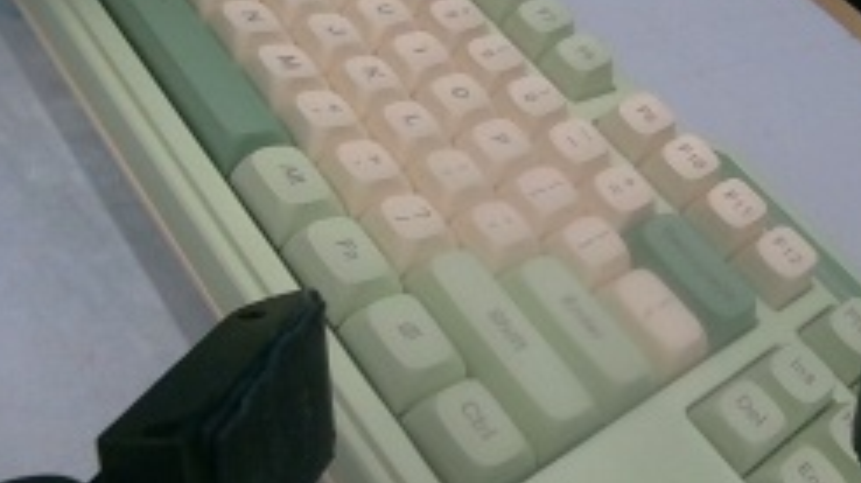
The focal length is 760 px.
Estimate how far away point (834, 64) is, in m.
0.39
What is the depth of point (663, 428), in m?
0.17
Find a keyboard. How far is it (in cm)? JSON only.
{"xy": [393, 145], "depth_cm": 18.8}
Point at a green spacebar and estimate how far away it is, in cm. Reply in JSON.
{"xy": [211, 96], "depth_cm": 17.6}
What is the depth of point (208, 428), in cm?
6.6
